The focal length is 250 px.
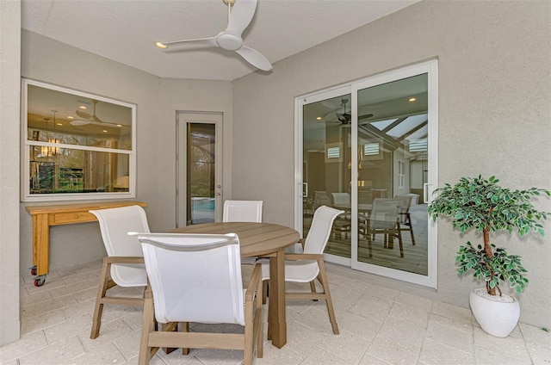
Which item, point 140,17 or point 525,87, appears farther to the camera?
point 140,17

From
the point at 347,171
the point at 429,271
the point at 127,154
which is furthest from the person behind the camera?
the point at 127,154

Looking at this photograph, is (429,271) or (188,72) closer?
(429,271)

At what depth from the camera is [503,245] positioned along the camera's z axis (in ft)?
7.03

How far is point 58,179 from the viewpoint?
133 inches

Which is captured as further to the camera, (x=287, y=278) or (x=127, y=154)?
(x=127, y=154)

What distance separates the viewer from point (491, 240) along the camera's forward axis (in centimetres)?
220

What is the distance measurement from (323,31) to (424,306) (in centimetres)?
322

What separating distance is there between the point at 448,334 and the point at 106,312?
9.34 feet

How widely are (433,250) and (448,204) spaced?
0.78 metres

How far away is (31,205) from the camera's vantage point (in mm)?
3105

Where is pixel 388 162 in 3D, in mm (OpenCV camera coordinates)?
(1301, -232, 2859)

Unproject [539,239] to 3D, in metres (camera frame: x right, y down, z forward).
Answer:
(2.13, 0.46, 2.01)

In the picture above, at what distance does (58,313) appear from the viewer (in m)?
2.19

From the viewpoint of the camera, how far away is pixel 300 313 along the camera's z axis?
7.28 ft

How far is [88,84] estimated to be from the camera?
358 centimetres

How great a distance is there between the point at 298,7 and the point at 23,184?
384 cm

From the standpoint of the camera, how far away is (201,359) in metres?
1.66

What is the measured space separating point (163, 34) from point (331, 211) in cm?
301

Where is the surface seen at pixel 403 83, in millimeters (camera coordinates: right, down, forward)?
(1406, -1084, 2738)

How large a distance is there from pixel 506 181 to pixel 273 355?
2.34 m

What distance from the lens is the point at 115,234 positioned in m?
1.94

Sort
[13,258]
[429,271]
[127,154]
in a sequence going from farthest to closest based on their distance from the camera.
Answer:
[127,154] → [429,271] → [13,258]
